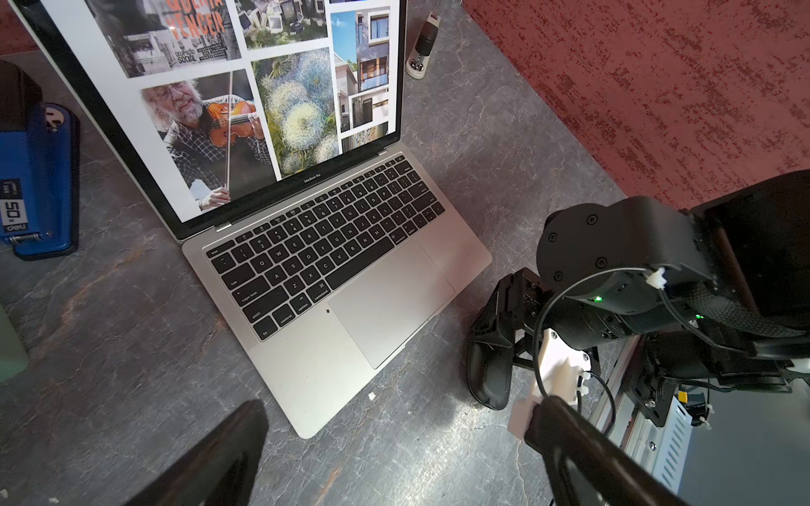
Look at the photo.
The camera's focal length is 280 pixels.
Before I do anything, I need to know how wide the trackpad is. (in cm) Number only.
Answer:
8.5
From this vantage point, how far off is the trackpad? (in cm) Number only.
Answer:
32.8
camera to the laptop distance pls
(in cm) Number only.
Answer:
25.0
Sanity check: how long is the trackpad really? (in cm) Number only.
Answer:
13.2
